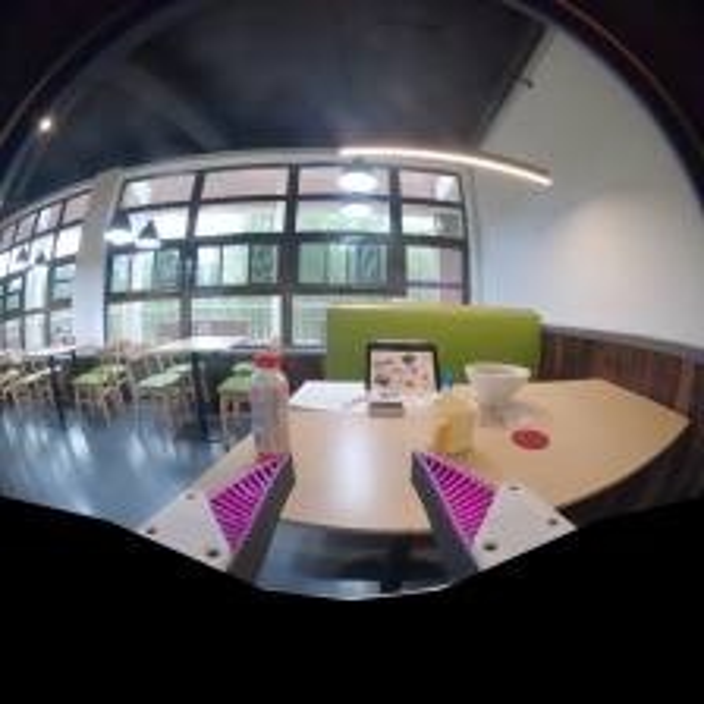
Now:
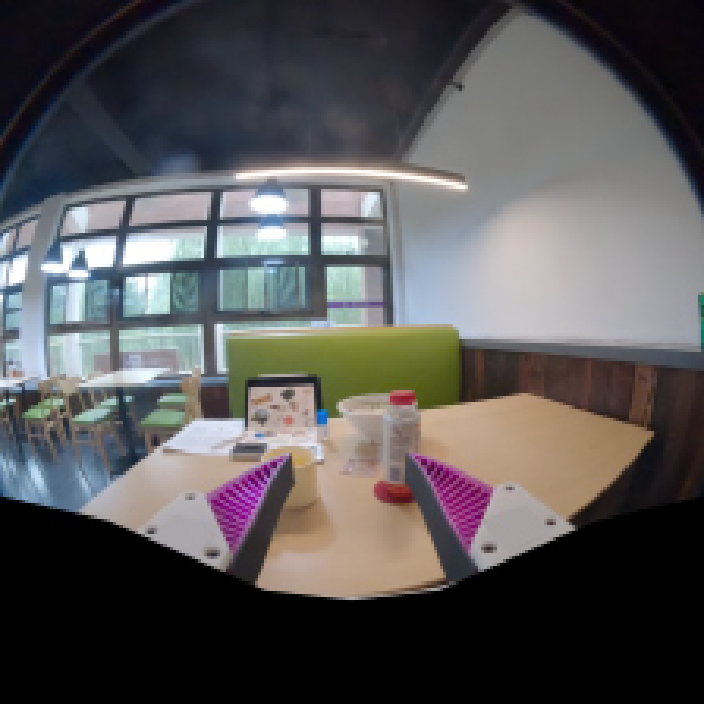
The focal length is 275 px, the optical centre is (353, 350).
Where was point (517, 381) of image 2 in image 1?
[591, 367]
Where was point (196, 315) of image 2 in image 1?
[274, 287]
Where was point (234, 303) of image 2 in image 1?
[314, 277]
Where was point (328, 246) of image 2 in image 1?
[408, 227]
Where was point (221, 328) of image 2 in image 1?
[299, 301]
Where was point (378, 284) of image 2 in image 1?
[456, 266]
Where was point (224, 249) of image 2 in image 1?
[303, 224]
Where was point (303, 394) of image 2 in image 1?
[422, 360]
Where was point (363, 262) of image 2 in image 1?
[438, 243]
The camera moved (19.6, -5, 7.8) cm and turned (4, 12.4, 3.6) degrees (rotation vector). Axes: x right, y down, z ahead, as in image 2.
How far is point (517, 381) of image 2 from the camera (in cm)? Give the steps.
Match in image 1: (591, 367)
Lens distortion: too large to triangulate
Estimated depth ≈ 107.5 cm
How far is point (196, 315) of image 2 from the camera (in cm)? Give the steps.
Match in image 1: (274, 287)
Lens distortion: too large to triangulate
Estimated depth ≈ 270.4 cm
